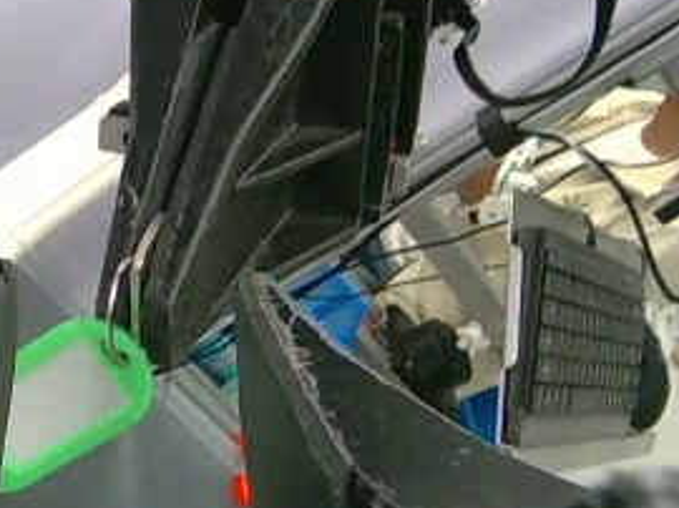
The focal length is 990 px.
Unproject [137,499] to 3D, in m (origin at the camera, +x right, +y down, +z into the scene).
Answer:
(-0.170, 0.205, 0.828)

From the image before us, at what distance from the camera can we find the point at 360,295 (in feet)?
4.154

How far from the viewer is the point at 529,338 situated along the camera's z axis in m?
0.672

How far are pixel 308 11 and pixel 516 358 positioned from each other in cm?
50.3

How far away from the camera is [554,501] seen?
0.227ft

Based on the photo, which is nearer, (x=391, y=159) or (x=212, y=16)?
(x=212, y=16)

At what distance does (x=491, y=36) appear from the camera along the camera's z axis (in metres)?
0.755

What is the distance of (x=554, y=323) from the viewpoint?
0.707 metres

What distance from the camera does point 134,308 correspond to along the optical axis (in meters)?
0.169

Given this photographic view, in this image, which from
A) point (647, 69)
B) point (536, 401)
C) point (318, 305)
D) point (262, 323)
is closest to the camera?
point (262, 323)

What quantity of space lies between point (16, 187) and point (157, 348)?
39.2 centimetres

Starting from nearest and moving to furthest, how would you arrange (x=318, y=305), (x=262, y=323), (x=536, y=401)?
(x=262, y=323) < (x=536, y=401) < (x=318, y=305)

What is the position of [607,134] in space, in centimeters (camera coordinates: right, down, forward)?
(20.0, -9.3, 79.8)

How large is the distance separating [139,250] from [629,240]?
754 millimetres

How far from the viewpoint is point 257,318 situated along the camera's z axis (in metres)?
0.121

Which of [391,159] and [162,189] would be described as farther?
[391,159]

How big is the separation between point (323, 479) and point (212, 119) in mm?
115

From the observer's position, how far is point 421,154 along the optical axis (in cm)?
80.7

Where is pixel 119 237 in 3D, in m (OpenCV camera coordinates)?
(-0.039, -0.003, 0.174)

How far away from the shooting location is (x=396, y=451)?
0.084 metres

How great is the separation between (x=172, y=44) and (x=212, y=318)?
5.4cm

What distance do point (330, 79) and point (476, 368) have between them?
1385 mm

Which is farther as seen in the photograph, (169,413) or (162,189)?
(169,413)
